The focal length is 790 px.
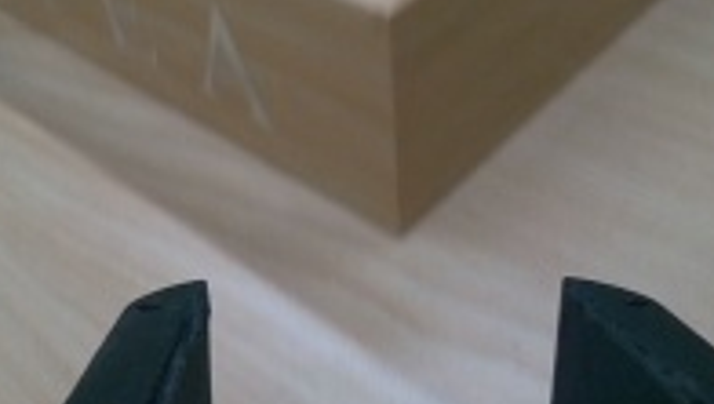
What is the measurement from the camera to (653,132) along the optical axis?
0.257 meters

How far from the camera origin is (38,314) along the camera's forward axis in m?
0.220

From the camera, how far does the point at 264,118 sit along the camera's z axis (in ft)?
0.794

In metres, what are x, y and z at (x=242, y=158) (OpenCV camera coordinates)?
(-0.038, -0.014, 0.262)

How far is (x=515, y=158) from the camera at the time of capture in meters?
0.253

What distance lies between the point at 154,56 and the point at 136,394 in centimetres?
21.1

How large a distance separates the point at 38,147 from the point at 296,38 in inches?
4.67

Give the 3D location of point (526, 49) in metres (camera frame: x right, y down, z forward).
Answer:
(0.049, -0.044, 0.240)

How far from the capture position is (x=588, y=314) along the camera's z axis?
0.091 metres

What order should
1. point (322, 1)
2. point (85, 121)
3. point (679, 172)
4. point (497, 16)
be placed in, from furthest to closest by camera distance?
point (85, 121) → point (679, 172) → point (497, 16) → point (322, 1)

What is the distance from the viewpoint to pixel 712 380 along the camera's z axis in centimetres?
7.6

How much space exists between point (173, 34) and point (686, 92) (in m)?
0.167

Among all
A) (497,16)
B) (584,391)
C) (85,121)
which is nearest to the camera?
(584,391)

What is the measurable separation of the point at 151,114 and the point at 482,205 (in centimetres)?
12.2

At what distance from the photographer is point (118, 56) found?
0.936 ft

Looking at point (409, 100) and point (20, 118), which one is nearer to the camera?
point (409, 100)

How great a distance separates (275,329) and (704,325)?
11.1 cm

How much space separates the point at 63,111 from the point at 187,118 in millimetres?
48

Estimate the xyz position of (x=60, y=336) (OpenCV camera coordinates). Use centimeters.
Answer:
(-8.3, 3.7, 21.4)

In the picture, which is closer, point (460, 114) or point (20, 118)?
point (460, 114)

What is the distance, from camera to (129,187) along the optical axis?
0.255 metres

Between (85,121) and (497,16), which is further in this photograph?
(85,121)

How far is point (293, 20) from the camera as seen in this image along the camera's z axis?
0.204 metres
